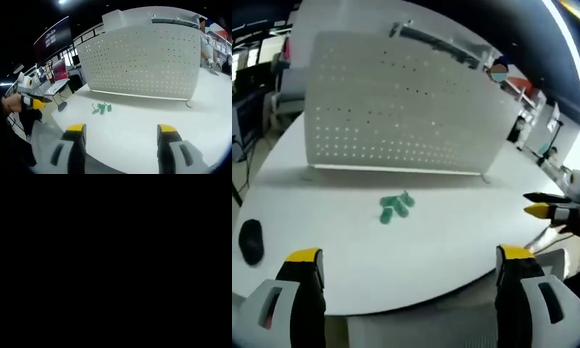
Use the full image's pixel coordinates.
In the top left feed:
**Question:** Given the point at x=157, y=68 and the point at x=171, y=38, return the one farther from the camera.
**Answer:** The point at x=157, y=68

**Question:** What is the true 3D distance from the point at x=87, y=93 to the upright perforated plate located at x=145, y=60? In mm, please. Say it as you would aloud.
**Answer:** Four hundred eighty-five millimetres

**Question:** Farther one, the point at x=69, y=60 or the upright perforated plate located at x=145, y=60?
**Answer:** The point at x=69, y=60

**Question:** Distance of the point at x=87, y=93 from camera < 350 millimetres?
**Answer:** No

